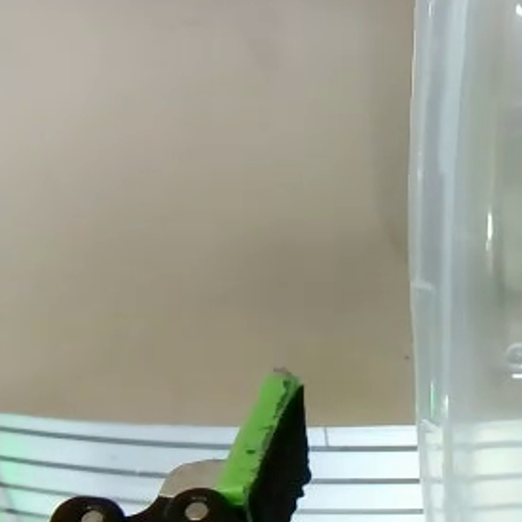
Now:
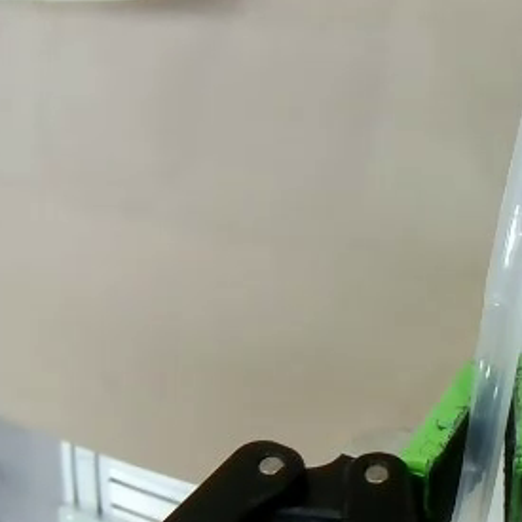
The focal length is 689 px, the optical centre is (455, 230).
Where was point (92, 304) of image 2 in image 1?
out of view
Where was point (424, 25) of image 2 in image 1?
out of view
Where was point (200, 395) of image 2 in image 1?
out of view
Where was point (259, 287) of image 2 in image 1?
out of view
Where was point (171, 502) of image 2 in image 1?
out of view
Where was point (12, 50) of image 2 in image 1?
out of view
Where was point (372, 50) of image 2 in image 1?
out of view
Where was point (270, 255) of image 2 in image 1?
out of view
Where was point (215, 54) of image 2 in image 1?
out of view
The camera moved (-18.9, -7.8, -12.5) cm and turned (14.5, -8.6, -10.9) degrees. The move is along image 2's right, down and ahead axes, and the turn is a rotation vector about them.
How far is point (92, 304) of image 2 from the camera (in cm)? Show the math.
Same point in image 1: out of view, so can't triangulate
Depth by eye ≈ 39.0 cm
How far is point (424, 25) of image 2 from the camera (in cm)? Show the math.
Same point in image 1: out of view, so can't triangulate
Depth by eye ≈ 34.4 cm
